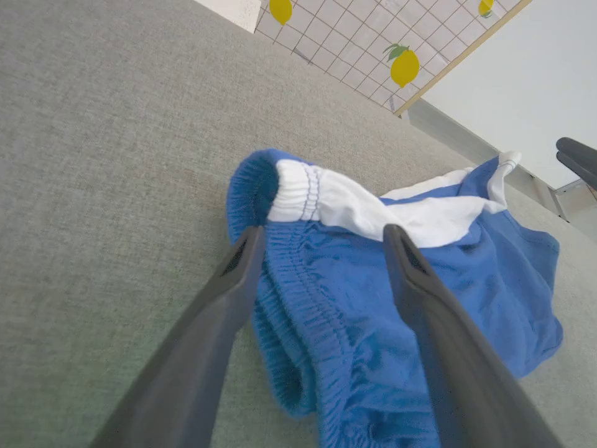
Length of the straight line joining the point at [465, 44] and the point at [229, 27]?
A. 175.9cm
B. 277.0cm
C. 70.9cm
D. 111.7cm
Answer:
C.
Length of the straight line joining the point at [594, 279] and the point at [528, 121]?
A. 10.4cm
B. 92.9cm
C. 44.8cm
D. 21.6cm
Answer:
B.
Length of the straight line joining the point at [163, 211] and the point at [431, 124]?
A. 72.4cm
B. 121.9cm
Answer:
B.
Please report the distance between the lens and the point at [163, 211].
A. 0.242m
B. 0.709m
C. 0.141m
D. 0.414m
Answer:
C.
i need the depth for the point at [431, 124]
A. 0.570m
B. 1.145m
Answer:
B.
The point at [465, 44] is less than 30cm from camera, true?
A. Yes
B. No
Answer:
B.
